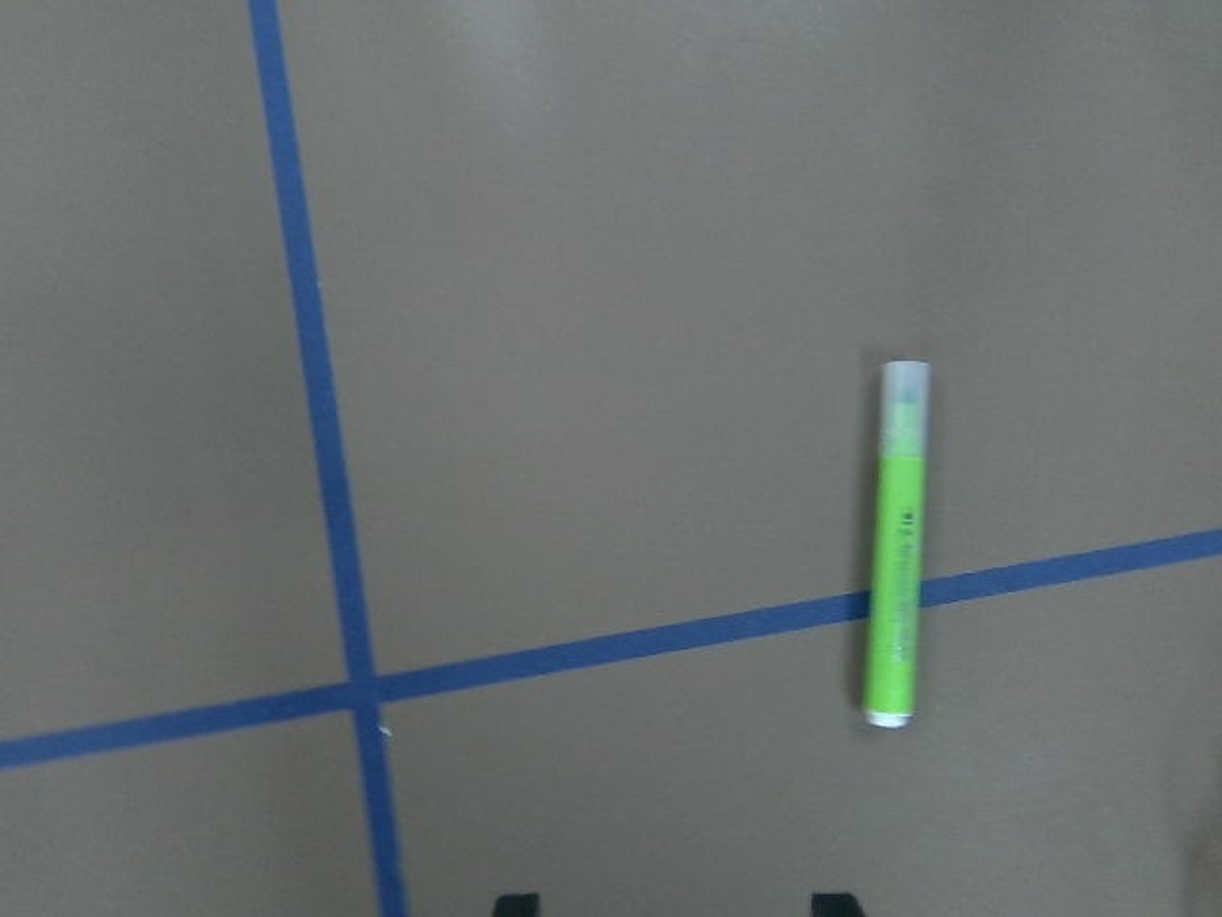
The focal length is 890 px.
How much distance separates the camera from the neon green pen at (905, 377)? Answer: Somewhere near 13 inches.
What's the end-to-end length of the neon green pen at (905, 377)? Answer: I'd put the neon green pen at (905, 377) at 5 inches.
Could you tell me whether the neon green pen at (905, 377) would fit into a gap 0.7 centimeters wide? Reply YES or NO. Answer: NO
